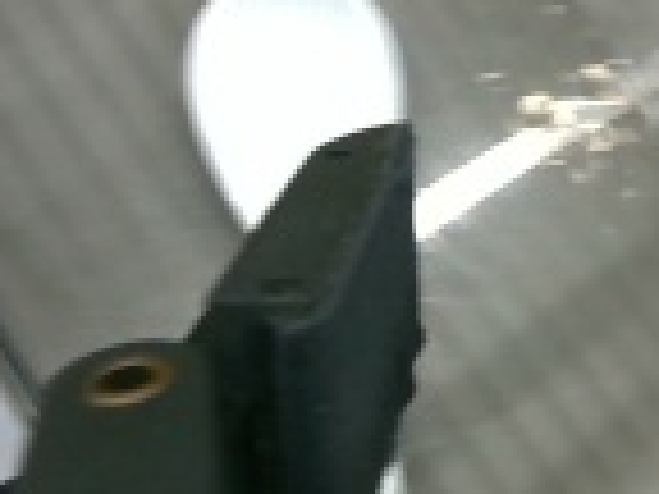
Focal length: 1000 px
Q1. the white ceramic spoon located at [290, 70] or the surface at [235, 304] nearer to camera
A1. The surface at [235, 304].

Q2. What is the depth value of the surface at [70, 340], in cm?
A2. 21.2 cm.

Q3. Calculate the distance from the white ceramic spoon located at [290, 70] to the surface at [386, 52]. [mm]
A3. 21 mm.

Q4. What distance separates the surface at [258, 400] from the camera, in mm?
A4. 74 mm.

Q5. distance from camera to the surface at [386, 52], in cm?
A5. 21.6 cm.

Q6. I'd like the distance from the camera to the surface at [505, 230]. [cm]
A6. 22.6 cm.

